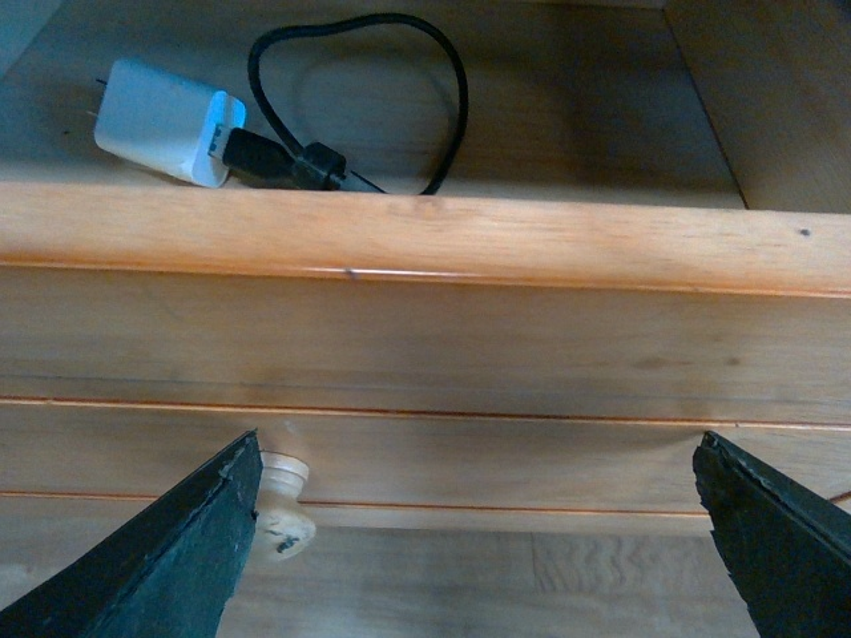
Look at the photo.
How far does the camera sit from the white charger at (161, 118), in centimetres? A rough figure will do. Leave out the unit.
20
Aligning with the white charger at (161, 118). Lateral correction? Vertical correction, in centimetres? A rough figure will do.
left 11; up 4
